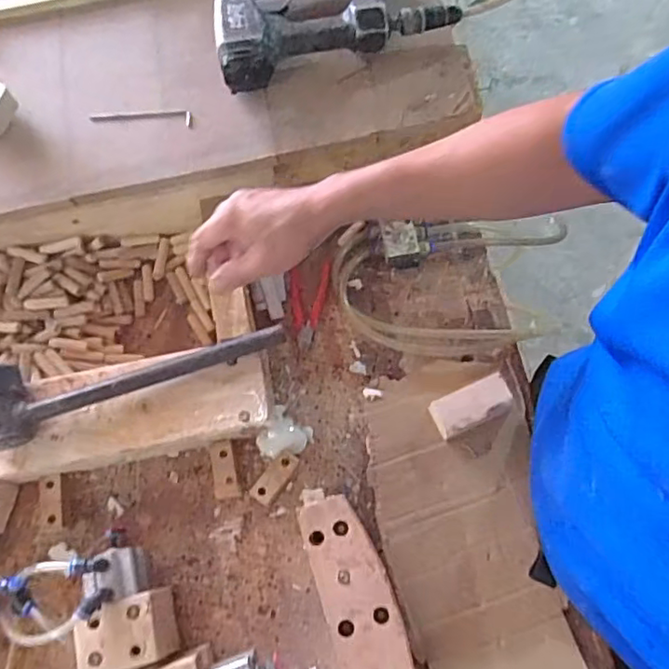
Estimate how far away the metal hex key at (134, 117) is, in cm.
69.4
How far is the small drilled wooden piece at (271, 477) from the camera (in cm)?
65.8
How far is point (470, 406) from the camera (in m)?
0.65
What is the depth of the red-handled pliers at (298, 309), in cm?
73.9
